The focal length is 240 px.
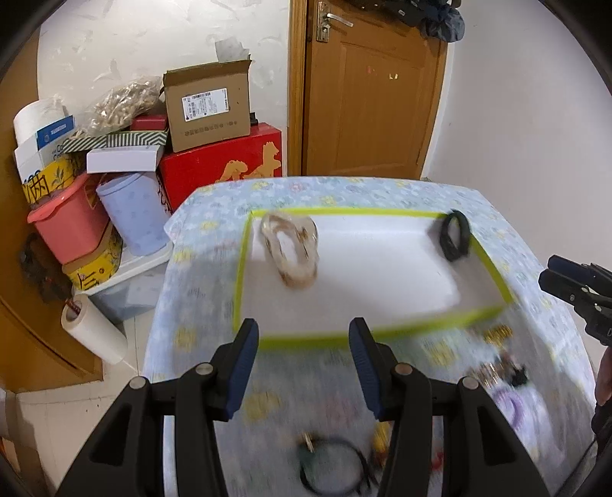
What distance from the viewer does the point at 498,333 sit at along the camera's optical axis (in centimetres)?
18.3

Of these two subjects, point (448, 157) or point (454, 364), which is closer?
point (454, 364)

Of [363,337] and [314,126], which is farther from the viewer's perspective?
[314,126]

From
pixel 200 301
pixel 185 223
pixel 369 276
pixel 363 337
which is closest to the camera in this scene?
pixel 363 337

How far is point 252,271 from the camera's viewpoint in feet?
0.773

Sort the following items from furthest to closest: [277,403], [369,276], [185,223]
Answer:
[185,223]
[369,276]
[277,403]

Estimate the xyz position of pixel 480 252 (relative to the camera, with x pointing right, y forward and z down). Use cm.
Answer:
(22.2, 23.1, -1.2)

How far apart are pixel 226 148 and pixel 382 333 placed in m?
0.665

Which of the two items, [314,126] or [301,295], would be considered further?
[314,126]

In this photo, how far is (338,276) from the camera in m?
0.233

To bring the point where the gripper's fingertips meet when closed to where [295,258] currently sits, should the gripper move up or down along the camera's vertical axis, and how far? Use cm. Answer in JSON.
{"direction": "up", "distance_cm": 3.9}

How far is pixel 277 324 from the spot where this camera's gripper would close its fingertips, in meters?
0.070

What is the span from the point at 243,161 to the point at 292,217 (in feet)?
1.825

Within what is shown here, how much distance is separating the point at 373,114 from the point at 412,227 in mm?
887

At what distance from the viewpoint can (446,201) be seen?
0.364 metres

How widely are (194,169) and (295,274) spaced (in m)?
0.592

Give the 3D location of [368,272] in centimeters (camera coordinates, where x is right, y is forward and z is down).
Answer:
(6.9, 23.8, 1.1)

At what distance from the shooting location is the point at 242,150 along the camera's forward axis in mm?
651

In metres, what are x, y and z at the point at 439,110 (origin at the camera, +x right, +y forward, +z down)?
(0.811, 1.002, -0.902)

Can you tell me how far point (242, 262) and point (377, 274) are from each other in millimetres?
136

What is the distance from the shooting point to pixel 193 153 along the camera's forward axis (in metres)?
0.573

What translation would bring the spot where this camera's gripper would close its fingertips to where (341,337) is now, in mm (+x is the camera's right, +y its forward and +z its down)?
(28, 31, 19)

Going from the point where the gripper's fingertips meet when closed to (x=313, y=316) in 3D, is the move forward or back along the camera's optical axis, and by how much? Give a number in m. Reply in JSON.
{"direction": "forward", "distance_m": 0.071}

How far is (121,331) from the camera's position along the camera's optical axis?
66.1cm

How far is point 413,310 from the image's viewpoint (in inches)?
8.14

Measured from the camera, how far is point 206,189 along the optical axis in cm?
35.4

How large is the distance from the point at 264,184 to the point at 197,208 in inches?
4.43
